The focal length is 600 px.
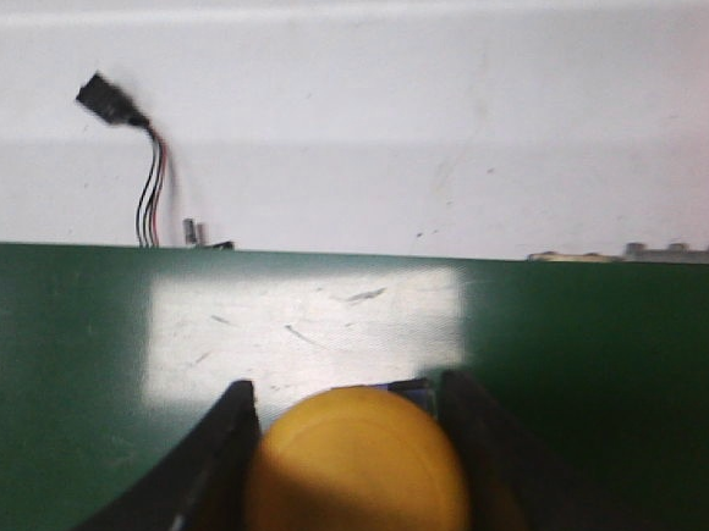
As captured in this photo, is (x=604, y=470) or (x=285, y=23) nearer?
(x=604, y=470)

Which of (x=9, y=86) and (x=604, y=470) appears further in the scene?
(x=9, y=86)

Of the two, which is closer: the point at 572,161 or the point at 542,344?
the point at 542,344

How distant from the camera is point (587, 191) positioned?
297mm

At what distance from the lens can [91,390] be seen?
0.25 m

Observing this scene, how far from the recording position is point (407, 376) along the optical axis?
0.743ft

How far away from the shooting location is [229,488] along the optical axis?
0.290 ft

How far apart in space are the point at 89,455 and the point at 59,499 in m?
0.02

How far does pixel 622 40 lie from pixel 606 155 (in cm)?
6.3

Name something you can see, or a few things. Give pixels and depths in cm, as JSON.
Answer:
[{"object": "yellow button", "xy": [357, 481], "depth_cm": 9.1}, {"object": "green conveyor belt", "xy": [67, 347], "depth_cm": 25.1}]

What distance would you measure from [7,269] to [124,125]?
121 millimetres

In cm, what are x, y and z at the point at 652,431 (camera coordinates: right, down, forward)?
(10.2, 5.7, 21.0)

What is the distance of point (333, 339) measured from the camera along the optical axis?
233 mm

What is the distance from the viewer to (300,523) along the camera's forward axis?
90 millimetres

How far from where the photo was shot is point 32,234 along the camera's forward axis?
13.48 inches

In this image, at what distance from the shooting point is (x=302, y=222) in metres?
0.32

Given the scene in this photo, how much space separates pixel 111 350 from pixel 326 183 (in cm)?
13.7

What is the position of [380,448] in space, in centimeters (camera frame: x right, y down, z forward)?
(0.4, 2.8, 9.2)
